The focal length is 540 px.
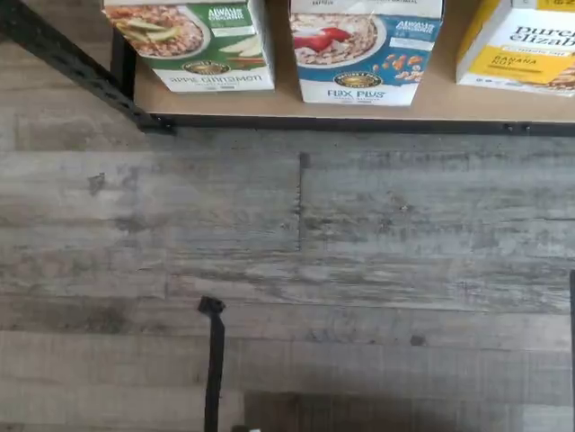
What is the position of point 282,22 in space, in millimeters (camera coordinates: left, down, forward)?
(15, -243, 652)

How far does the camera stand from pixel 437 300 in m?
0.693

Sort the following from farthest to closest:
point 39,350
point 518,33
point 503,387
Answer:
point 39,350 > point 503,387 > point 518,33

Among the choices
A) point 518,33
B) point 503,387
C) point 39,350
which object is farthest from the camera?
point 39,350

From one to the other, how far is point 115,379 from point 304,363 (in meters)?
0.255

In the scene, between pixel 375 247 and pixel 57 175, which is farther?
pixel 57 175

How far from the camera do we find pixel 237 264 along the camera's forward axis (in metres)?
0.721

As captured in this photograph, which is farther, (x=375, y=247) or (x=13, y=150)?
(x=13, y=150)

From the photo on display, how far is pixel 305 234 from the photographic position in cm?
71.4

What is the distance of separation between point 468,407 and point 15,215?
2.147ft

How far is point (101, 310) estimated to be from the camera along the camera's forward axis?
737mm

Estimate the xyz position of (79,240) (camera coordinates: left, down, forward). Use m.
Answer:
(0.295, 0.020, 0.745)

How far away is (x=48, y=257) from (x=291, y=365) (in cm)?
36.4

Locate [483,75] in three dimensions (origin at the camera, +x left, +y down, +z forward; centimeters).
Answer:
(-20.4, -16.2, 58.9)

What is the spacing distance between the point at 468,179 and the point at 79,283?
1.759 ft

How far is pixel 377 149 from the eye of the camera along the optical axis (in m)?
0.713

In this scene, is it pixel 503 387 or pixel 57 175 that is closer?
pixel 503 387

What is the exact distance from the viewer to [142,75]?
66.3cm

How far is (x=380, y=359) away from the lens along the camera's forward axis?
27.45 inches

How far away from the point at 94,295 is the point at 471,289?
1.634ft

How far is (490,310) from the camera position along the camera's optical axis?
687 mm

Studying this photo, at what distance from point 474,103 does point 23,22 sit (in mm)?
468

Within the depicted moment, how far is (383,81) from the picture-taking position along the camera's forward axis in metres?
0.556
